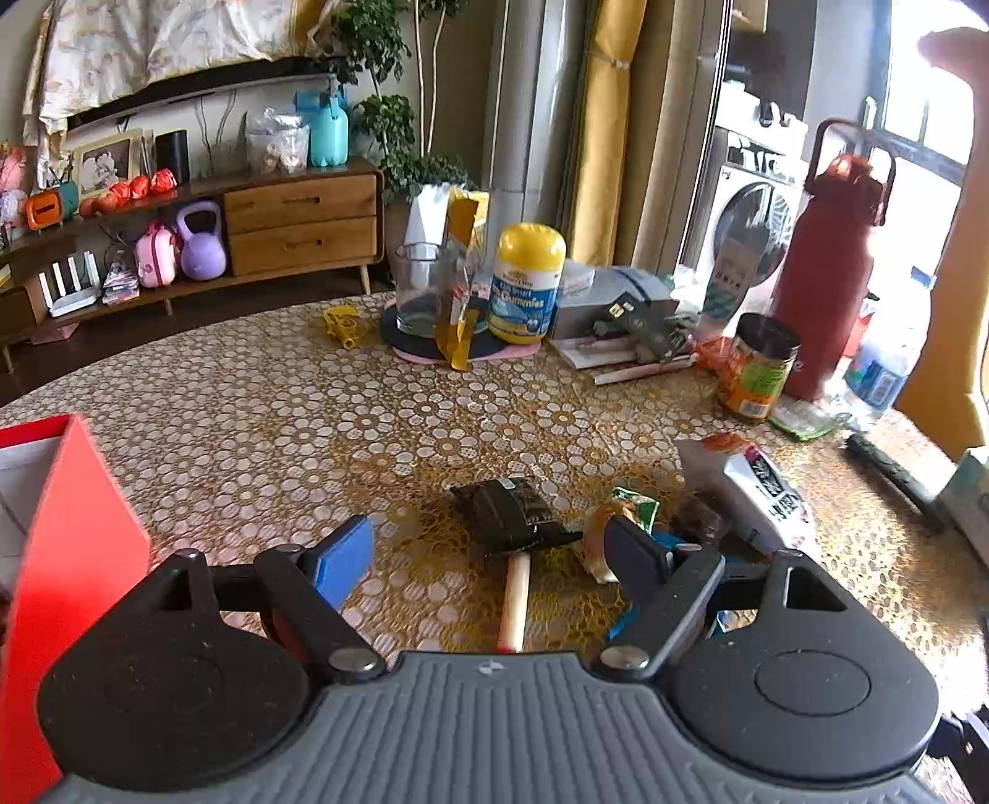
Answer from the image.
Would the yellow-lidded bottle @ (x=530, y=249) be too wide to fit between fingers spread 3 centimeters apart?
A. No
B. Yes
B
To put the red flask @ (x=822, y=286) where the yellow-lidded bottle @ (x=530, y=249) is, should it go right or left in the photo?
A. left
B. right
A
